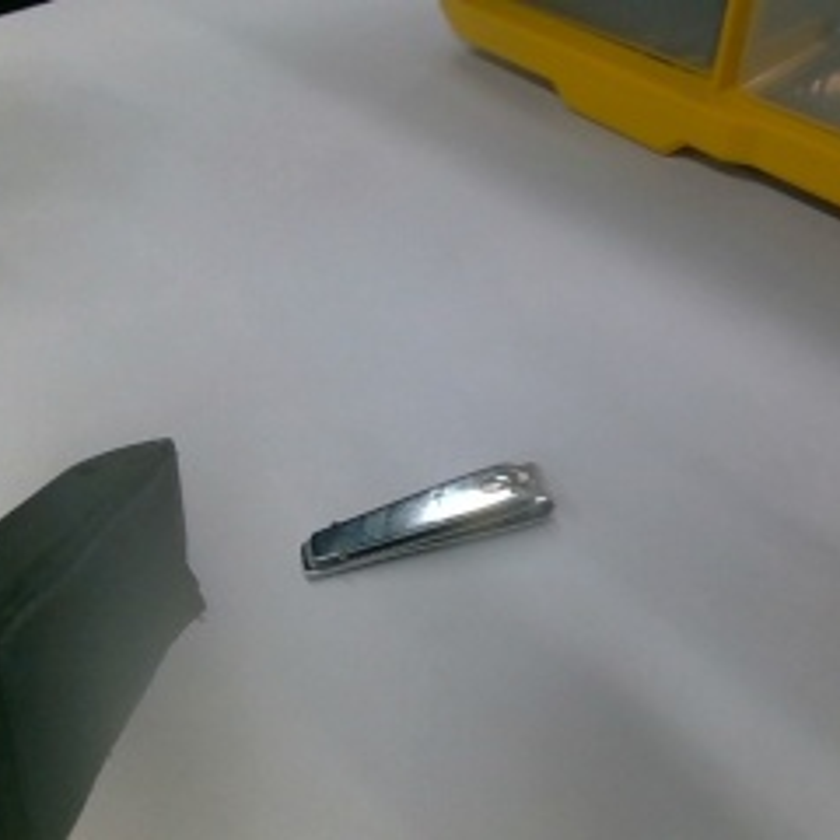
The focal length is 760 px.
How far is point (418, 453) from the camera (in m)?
0.191
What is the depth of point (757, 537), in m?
0.171
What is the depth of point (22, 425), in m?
0.203
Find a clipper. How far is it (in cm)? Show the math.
Pixel: (425, 516)
Edge pixels: (302, 555), (544, 485)
Apparent span = √((544 − 302)² + (555 − 485)²) = 252 px
Physical span ≈ 5.7 cm
Depth = focal length × physical span / apparent span = 760 × 5.7 / 252 = 17.2 cm
